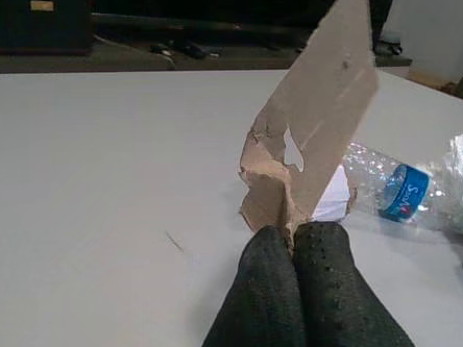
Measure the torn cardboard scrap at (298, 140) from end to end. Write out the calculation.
True size ~ 7.3 cm
Edge pixels: (251, 227), (368, 12)
Size in the image = sqrt((368 - 251)**2 + (227 - 12)**2) = 245 px
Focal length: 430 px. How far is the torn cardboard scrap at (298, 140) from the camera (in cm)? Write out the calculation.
Depth = focal length * true size / size in the image = 430 * 7.3 / 245 = 12.8 cm
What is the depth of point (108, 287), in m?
0.256
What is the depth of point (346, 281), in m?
0.072
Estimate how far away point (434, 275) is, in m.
0.334
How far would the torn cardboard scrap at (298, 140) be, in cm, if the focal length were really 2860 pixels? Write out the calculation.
Depth = focal length * true size / size in the image = 2860 * 7.3 / 245 = 85.2 cm
